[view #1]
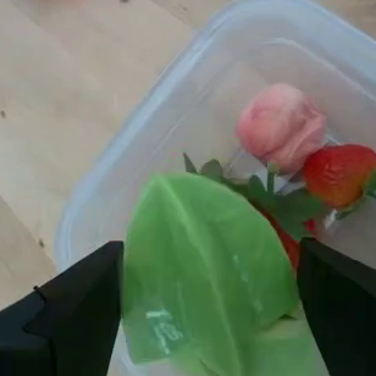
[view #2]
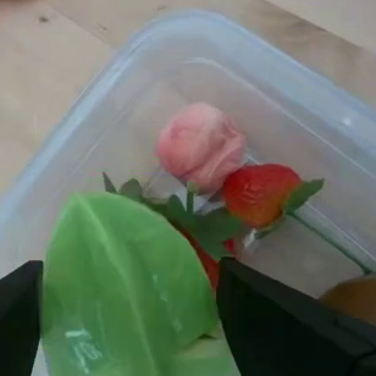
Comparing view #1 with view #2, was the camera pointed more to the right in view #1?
no

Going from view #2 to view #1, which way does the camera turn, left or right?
left

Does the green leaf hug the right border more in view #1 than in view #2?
yes

